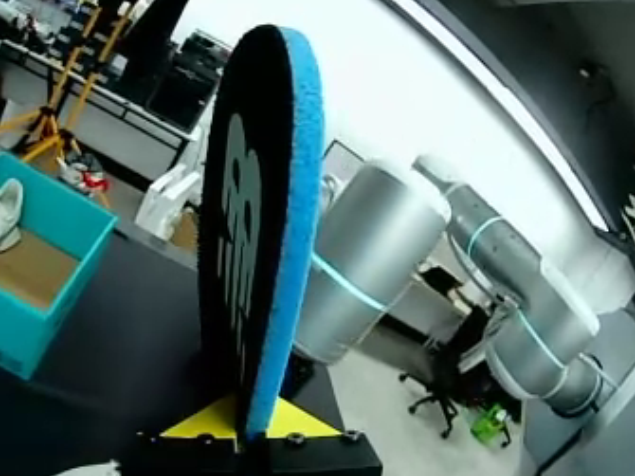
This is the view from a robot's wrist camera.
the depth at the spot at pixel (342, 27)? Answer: Roughly 292 centimeters.
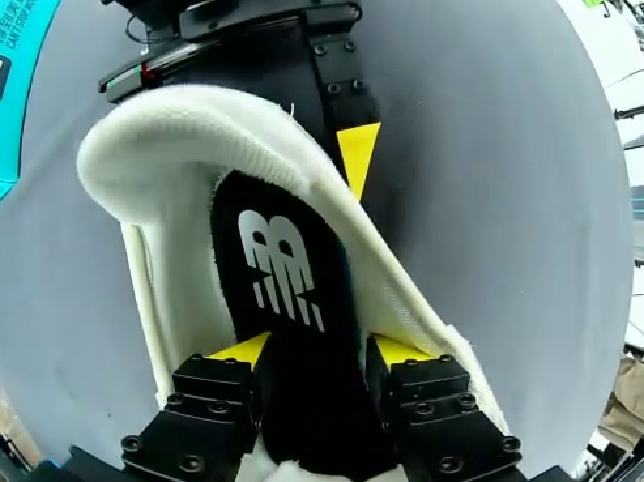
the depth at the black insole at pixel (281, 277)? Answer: Roughly 12 centimeters.
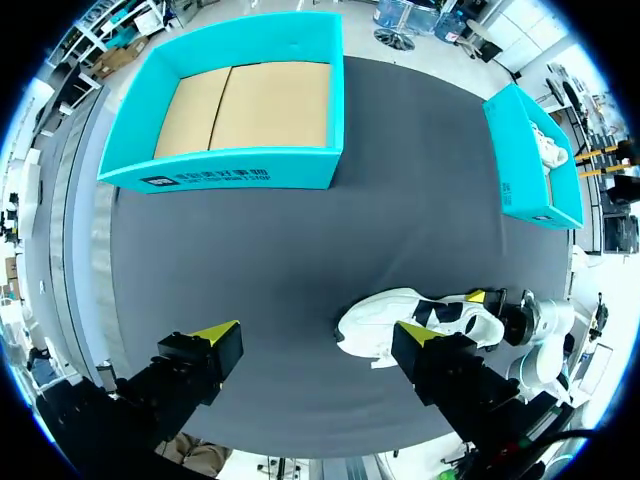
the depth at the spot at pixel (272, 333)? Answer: Roughly 33 centimeters.
